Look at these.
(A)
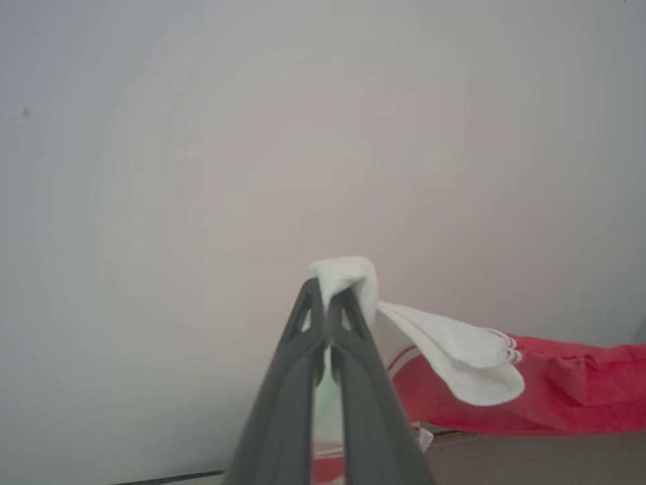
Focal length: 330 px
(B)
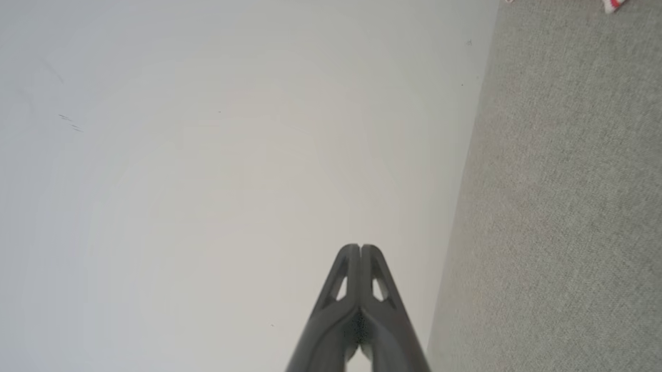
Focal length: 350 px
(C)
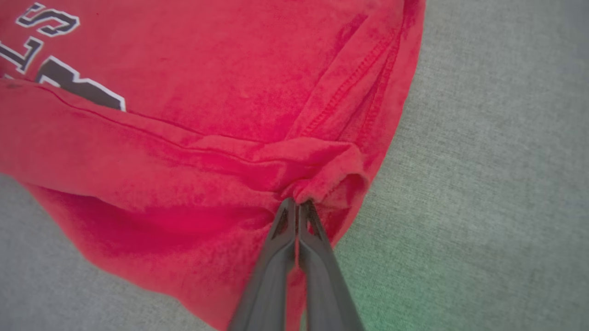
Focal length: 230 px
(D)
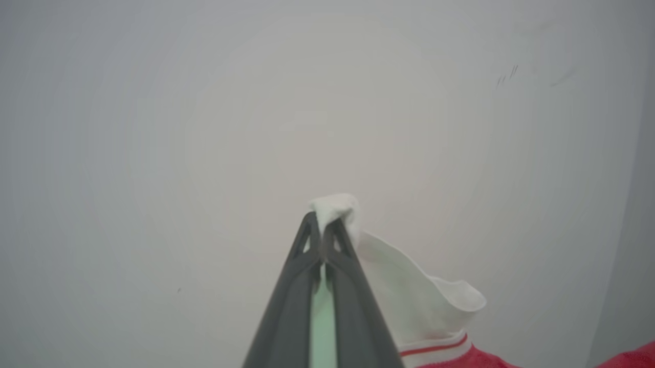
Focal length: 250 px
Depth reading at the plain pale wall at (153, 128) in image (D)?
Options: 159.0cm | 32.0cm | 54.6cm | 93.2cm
32.0cm
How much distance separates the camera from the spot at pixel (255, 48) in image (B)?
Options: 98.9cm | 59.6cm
59.6cm
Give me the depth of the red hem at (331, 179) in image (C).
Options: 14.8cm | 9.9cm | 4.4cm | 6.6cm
9.9cm
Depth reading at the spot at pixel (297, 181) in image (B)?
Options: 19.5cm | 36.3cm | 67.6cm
67.6cm
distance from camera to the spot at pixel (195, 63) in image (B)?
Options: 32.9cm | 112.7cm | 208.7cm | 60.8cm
60.8cm
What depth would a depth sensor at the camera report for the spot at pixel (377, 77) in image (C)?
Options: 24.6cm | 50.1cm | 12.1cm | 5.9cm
12.1cm
